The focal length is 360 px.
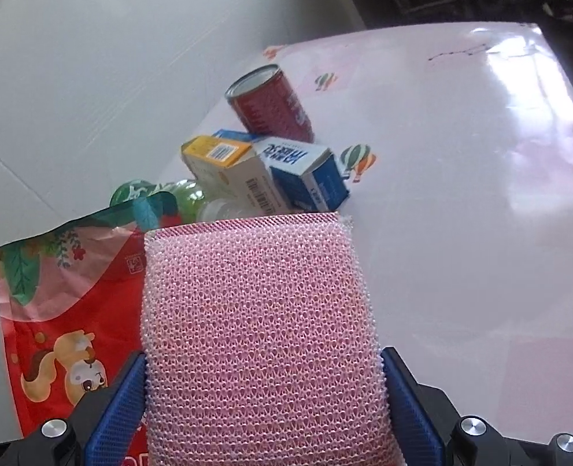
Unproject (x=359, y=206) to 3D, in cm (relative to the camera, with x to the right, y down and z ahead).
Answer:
(5.4, -2.0, 25.7)

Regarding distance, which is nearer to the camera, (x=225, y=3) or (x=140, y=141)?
(x=140, y=141)

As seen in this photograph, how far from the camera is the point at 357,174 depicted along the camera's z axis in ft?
0.931

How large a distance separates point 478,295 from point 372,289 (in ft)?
0.209

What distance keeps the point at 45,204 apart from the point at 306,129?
15.82 inches

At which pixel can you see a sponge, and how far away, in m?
[266, 359], 0.094 m

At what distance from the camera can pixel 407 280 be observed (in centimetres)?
19.6

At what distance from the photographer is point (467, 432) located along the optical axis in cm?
6.3

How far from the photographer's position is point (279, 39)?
0.830 meters

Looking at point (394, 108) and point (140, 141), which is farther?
point (140, 141)

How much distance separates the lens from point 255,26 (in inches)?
30.07

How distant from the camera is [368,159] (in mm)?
289

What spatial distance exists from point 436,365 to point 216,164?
21.4cm

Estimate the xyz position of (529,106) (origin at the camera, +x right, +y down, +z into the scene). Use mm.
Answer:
(204, -111, 233)

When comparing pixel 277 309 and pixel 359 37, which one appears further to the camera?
pixel 359 37

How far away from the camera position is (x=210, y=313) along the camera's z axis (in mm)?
101

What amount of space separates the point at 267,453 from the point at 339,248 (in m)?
0.067

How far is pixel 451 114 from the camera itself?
0.901ft
